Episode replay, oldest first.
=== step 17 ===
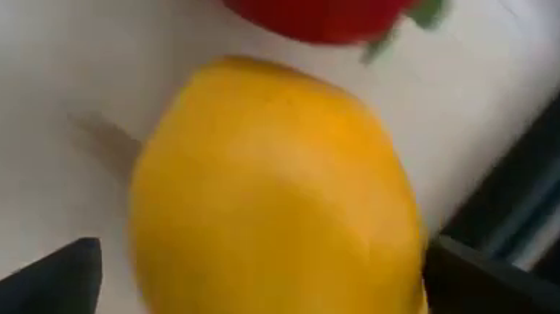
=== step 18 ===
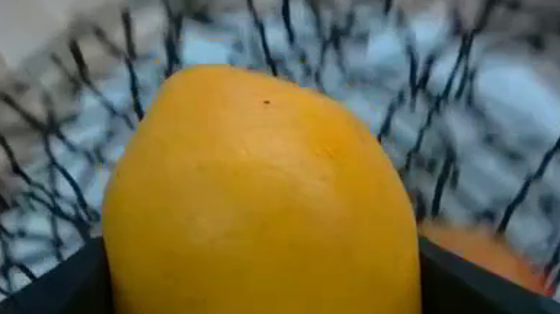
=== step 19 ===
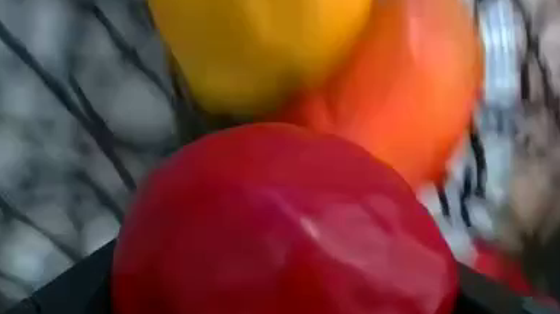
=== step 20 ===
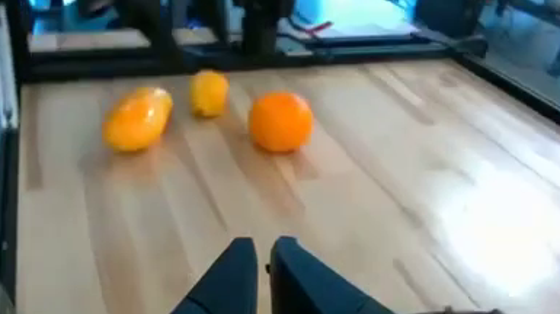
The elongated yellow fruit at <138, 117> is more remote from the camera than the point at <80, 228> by 0.10 m.
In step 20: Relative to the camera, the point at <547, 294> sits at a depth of 0.45 m.
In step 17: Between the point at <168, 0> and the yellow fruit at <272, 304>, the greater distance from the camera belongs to the point at <168, 0>.
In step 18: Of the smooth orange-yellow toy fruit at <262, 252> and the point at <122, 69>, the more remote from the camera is the point at <122, 69>.
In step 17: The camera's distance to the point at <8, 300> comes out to 0.07 m.
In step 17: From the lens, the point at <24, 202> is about 0.14 m away.
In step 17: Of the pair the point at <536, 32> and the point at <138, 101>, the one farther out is the point at <536, 32>.
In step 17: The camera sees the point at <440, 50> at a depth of 0.17 m.
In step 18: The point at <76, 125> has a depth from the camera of 0.29 m.
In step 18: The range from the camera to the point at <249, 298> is 0.08 m.
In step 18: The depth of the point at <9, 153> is 0.30 m.
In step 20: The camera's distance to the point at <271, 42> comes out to 0.76 m.
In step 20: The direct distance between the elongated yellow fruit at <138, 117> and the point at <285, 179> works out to 0.18 m.
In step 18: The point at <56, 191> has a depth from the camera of 0.29 m.
